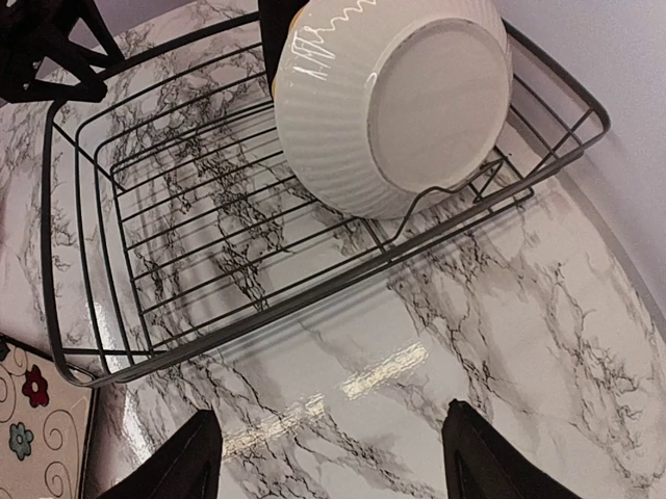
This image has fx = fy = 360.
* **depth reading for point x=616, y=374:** 23.3 cm
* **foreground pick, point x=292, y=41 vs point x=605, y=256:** point x=292, y=41
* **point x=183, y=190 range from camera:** 32.1 cm
